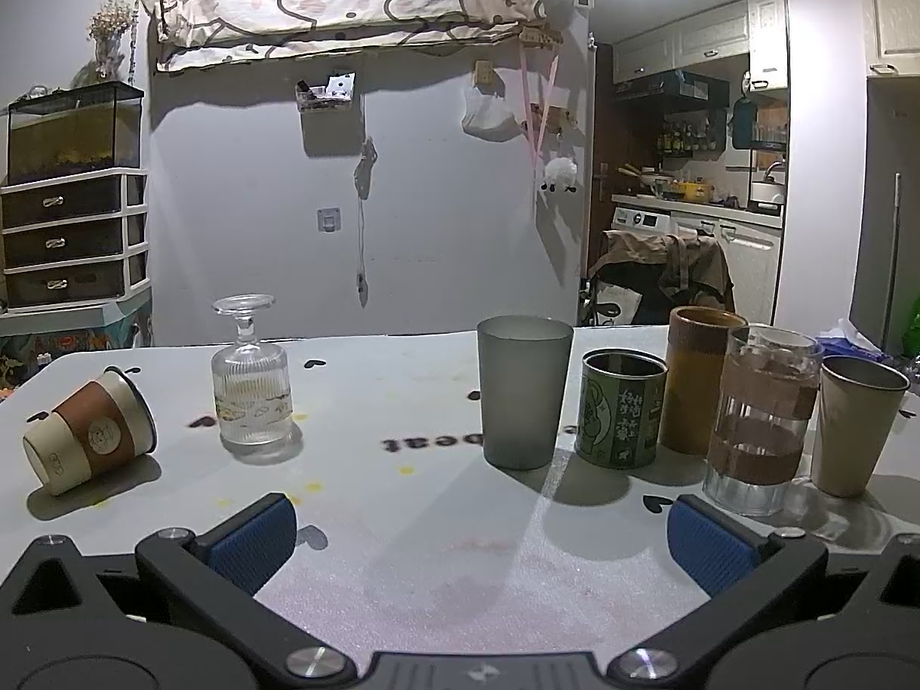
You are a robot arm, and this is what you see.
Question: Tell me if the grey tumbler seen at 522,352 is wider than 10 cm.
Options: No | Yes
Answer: No

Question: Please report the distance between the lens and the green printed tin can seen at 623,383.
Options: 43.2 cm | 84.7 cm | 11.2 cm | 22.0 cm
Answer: 43.2 cm

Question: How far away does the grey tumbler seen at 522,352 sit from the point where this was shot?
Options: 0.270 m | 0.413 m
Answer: 0.413 m

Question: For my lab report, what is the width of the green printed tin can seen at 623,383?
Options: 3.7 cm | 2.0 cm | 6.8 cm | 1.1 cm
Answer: 6.8 cm

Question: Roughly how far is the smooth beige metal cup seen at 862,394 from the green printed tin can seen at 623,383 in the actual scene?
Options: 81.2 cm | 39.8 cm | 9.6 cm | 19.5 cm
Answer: 19.5 cm

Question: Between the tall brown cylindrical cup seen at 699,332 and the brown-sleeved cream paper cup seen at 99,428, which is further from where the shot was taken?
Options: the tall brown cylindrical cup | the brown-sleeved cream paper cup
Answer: the tall brown cylindrical cup

